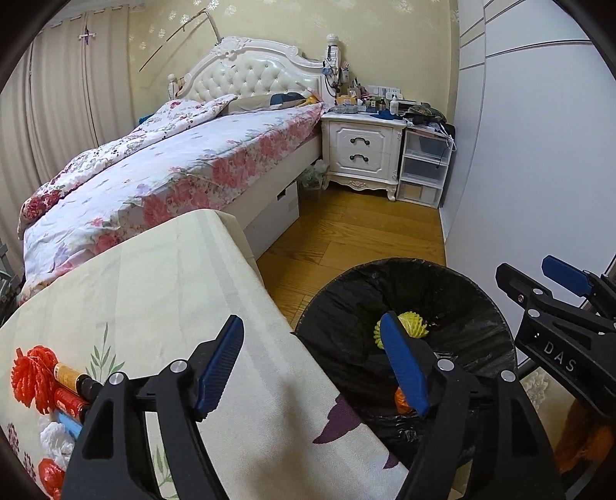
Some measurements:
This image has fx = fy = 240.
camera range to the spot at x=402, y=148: 4.3 feet
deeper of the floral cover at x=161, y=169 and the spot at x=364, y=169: The spot at x=364, y=169
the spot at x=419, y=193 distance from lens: 4.8 feet
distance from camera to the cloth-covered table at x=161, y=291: 0.6 feet
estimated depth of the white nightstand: 4.5 feet
